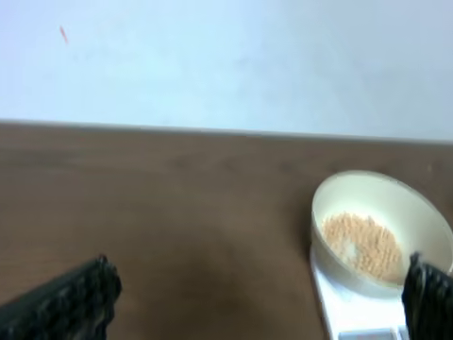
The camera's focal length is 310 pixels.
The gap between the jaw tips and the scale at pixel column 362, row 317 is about 308mm.
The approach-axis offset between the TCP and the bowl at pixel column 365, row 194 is 296mm.
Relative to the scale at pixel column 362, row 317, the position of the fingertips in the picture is higher.
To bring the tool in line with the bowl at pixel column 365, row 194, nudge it right.
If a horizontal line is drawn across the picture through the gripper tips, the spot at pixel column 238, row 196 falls above it.
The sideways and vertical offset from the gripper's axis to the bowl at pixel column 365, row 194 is 141mm right and 144mm down.
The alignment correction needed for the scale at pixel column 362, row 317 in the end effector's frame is 113mm right and 232mm down.
